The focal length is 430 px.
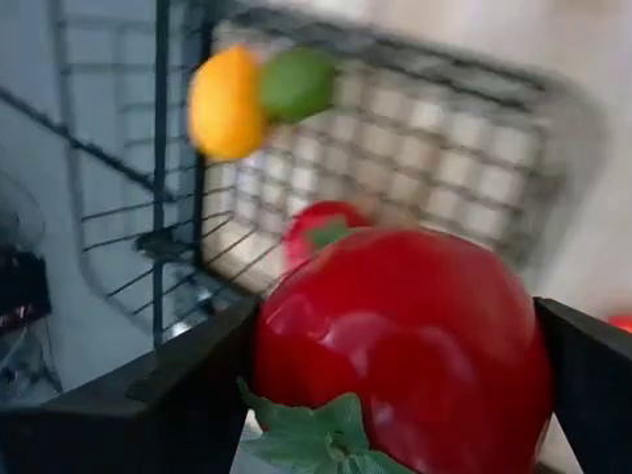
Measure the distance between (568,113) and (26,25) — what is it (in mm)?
2500

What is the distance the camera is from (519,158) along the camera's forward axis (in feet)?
0.804

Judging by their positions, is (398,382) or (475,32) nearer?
(398,382)

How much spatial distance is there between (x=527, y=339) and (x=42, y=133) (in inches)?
105.47

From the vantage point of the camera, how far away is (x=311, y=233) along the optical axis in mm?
277

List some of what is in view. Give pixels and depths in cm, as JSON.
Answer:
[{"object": "red tomato", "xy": [403, 344], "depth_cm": 7.2}]

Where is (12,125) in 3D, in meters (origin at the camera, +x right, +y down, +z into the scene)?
(-1.612, -0.594, 2.443)

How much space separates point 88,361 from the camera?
2.920 meters

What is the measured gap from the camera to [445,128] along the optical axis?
0.871 feet

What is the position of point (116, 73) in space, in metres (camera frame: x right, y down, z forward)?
(-0.797, -0.660, 1.803)

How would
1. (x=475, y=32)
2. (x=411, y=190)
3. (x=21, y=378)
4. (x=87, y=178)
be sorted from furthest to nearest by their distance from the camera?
(x=21, y=378) > (x=87, y=178) > (x=411, y=190) > (x=475, y=32)

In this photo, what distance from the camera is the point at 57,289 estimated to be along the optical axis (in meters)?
2.819

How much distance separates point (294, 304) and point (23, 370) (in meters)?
3.998

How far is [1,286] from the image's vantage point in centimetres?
261.8

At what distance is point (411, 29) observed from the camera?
259 mm

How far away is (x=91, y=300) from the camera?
260.0 cm

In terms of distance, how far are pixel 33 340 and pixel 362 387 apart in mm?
3829
